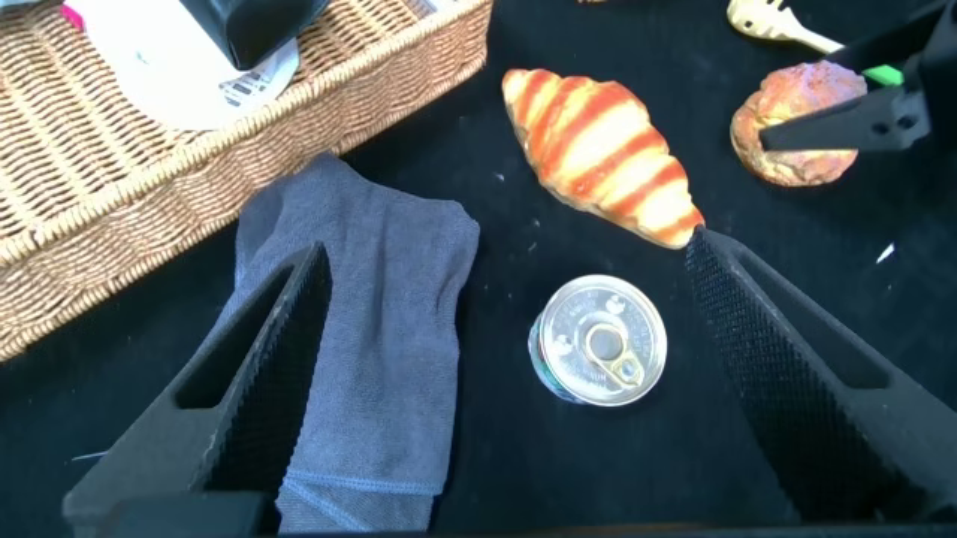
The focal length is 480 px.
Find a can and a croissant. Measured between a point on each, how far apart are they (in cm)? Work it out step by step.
Can: at (595, 335), depth: about 24.5 cm
Croissant: at (603, 163), depth: about 27.8 cm
Gap in the image plane: about 9.5 cm
Depth gap = 27.8 - 24.5 = 3.3 cm
Straight-line distance = sqrt(gap in the image plane^2 + depth gap^2) = sqrt(9.5^2 + 3.3^2) = 10.1 cm
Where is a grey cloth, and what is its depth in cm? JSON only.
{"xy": [367, 471], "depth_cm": 23.1}
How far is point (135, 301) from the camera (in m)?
0.26
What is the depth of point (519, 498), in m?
0.25
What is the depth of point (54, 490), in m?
0.22
